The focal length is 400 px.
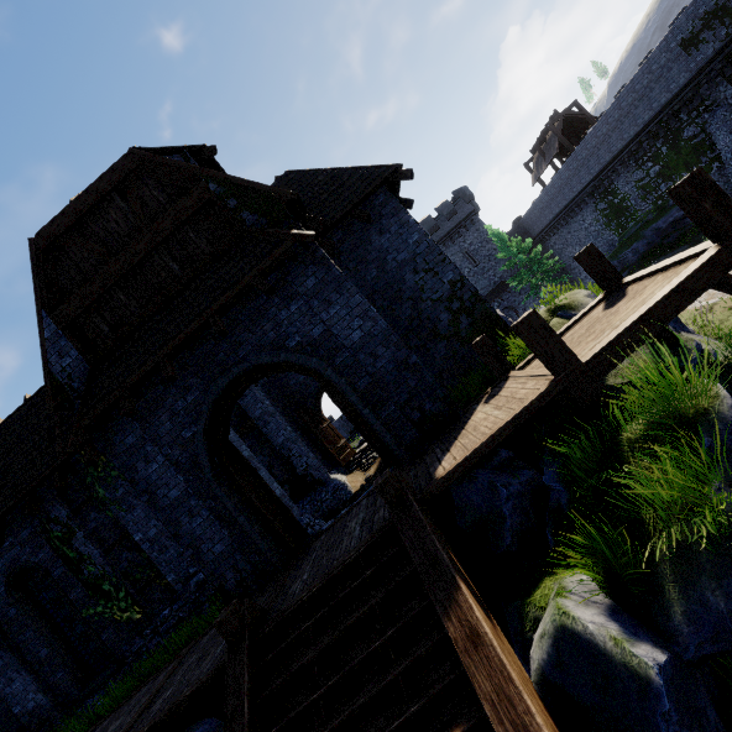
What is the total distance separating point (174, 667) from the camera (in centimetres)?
773

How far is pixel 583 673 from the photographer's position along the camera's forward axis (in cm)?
319

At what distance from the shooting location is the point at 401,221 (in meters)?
11.4

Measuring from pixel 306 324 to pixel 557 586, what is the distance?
6.35m

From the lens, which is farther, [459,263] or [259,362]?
[459,263]

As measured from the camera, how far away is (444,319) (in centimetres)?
1121

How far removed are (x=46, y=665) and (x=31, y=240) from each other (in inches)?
473

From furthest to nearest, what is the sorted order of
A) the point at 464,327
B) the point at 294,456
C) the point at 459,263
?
the point at 459,263 > the point at 294,456 > the point at 464,327

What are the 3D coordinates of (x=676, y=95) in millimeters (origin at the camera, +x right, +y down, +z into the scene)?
(17647, -15336, 22361)

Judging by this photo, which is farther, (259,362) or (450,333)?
(450,333)

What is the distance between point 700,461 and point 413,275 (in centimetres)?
862

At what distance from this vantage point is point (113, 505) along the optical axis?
11355 mm

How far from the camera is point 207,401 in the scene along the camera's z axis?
824cm

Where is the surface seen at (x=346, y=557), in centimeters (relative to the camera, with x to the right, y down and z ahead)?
(-27, 270, 555)

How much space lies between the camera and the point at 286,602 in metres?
5.96

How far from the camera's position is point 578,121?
33473 mm

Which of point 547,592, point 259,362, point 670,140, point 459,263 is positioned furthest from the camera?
point 459,263

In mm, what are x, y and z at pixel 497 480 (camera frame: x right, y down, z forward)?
(1861, 1615, 5525)

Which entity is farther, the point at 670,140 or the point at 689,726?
the point at 670,140

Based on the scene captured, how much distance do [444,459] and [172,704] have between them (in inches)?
209

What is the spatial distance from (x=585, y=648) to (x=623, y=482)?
4.98 ft

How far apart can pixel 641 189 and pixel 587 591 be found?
34951 mm

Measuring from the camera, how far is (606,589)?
370cm
